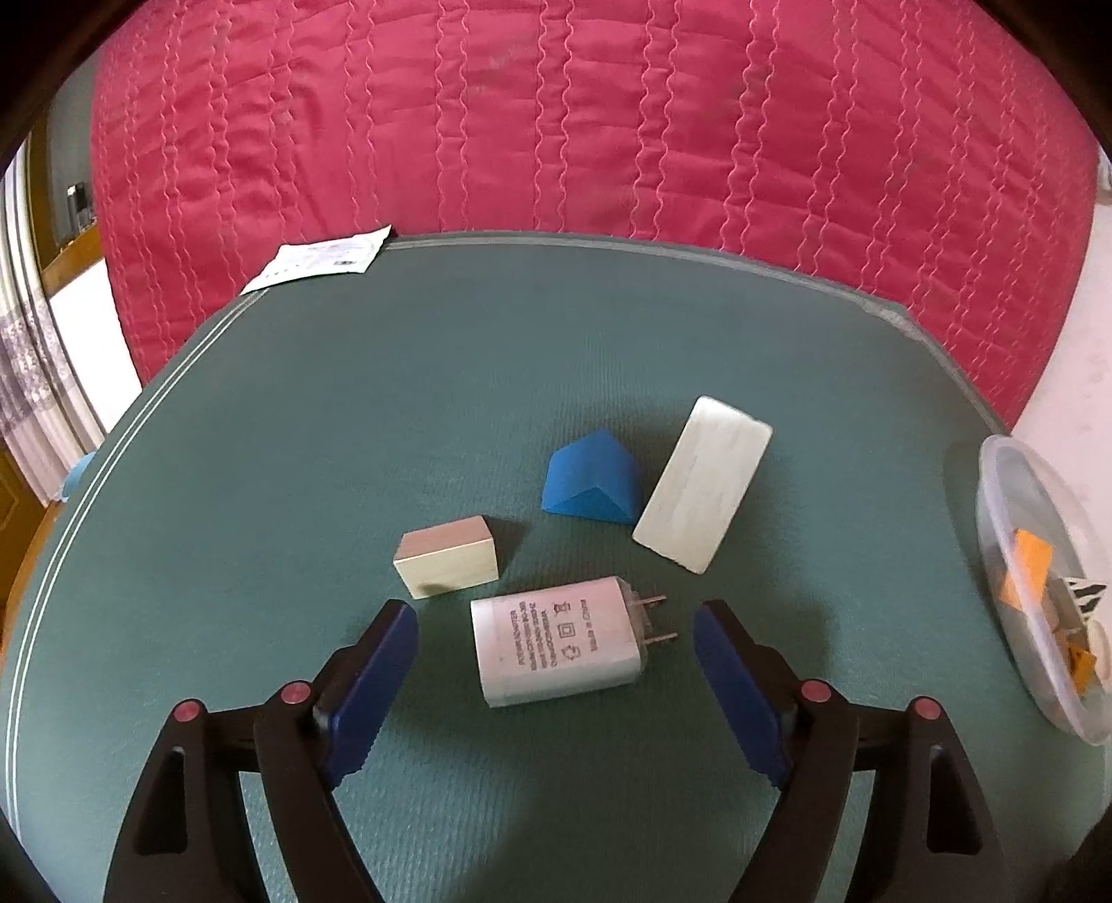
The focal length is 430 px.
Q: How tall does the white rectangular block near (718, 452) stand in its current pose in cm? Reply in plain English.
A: As it sits, the white rectangular block near (718, 452) is 4.0 cm tall.
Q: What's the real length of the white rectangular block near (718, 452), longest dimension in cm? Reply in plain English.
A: The actual length of the white rectangular block near (718, 452) is close to 5.8 cm.
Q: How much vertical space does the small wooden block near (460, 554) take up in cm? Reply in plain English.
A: The small wooden block near (460, 554) rises 2.1 cm from the table.
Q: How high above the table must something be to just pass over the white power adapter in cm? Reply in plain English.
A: The top of the white power adapter is 2.3 cm above the table.
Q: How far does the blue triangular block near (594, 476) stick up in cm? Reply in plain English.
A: As it sits, the blue triangular block near (594, 476) is 1.9 cm tall.
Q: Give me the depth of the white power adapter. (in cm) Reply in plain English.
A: The distance between the lens and the white power adapter is 10.9 cm.
